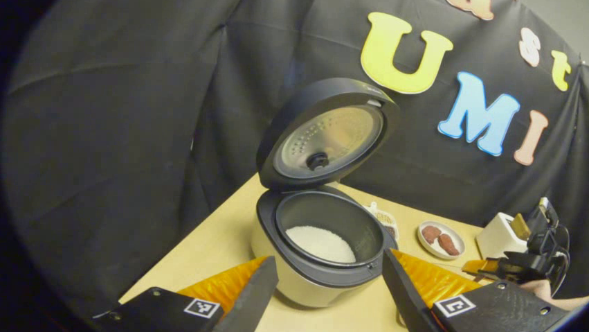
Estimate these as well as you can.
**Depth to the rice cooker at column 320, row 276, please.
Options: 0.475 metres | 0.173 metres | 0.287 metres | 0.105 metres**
0.287 metres

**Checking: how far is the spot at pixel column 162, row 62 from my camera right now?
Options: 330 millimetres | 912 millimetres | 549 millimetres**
549 millimetres

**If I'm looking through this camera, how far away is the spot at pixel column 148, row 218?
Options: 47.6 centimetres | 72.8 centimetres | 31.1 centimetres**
72.8 centimetres

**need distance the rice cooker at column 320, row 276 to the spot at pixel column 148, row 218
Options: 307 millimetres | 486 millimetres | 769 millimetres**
769 millimetres

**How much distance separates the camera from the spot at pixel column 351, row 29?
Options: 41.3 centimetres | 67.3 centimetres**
67.3 centimetres

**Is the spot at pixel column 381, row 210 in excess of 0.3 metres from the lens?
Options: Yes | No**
Yes

